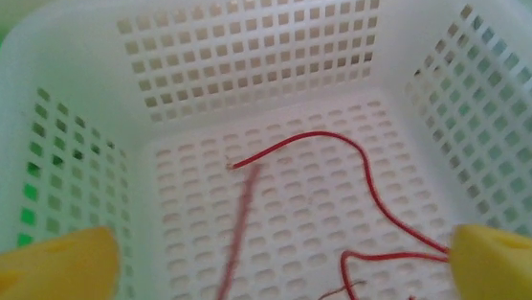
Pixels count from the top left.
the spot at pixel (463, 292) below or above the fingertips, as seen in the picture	Below.
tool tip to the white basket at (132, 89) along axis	14 centimeters.
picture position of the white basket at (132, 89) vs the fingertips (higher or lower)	Higher.
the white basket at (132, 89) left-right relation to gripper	Left.
